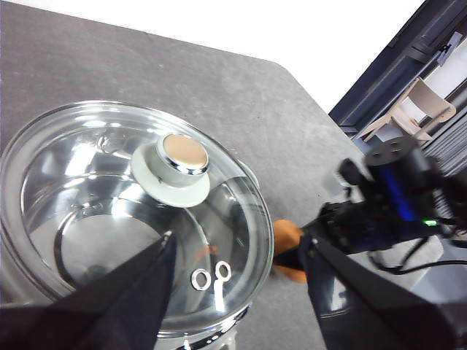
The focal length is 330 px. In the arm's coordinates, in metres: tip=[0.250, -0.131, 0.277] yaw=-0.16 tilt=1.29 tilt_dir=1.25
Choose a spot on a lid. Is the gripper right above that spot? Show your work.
Lid: at (82, 205)
Where the gripper would land: below the image
Gap right in the image ~ -0.077 m
Gap up in the image ~ 0.177 m
Image right, in the arm's axes = (cos(yaw), sin(yaw)) = (cos(-0.16), sin(-0.16)) = (0.987, -0.159)
Image up, in the arm's axes = (-sin(yaw), cos(yaw)) = (0.159, 0.987)
Move = gap right * image right + gap up * image up = -0.077 * (0.987, -0.159) + 0.177 * (0.159, 0.987) = (-0.048, 0.187) m
New position = tip + move = (0.250, -0.131) + (-0.048, 0.187) = (0.202, 0.056) m
Length of the move = sqrt((-0.048)**2 + 0.187**2) = 0.193 m
Lined up (within 0.02 m)? 0.193 >= 0.02, so no
